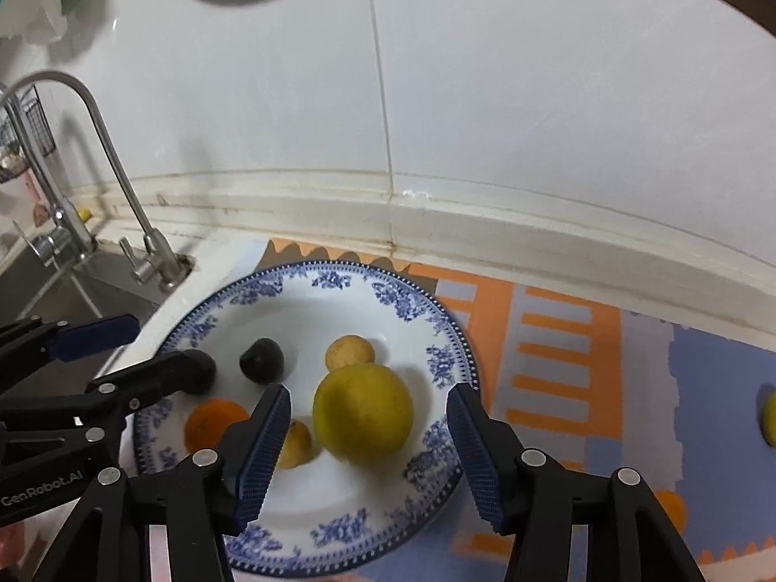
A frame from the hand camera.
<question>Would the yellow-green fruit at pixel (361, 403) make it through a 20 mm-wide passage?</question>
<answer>nope</answer>
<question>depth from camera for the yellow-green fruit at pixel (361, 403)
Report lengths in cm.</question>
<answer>The camera is 14.5 cm from the yellow-green fruit at pixel (361, 403).</answer>
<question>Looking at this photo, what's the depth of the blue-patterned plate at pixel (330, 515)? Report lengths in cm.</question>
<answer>14.3 cm from the camera.</answer>
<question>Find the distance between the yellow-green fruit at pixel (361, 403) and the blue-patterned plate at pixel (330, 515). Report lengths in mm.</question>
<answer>approx 61 mm</answer>
